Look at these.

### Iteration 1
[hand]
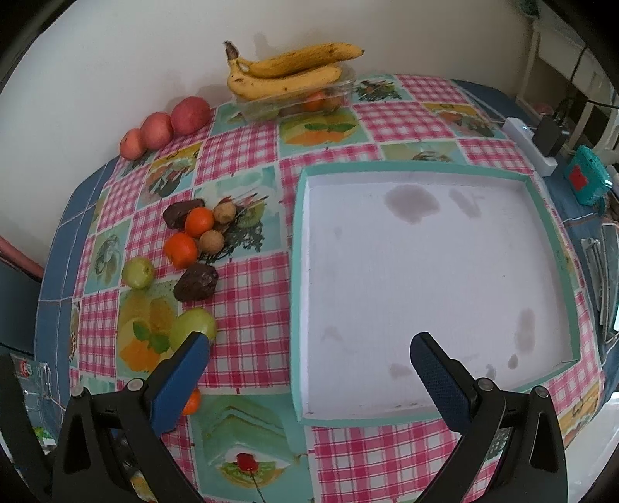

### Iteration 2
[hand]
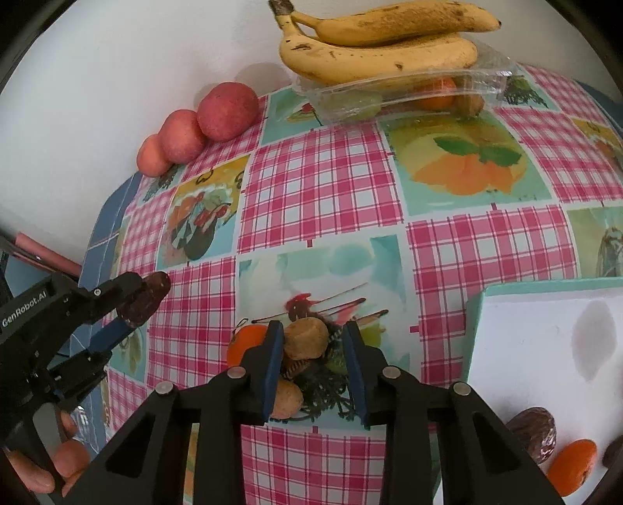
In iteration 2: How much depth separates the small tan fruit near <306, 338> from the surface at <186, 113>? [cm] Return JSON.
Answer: {"value_cm": 11.3}
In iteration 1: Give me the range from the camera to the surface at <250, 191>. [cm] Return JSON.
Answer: {"value_cm": 27.1}
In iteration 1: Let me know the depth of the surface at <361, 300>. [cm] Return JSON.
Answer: {"value_cm": 20.0}
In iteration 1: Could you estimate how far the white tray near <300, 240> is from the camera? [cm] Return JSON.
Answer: {"value_cm": 21.2}
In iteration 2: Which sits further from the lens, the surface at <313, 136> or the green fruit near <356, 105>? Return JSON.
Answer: {"value": "surface at <313, 136>"}
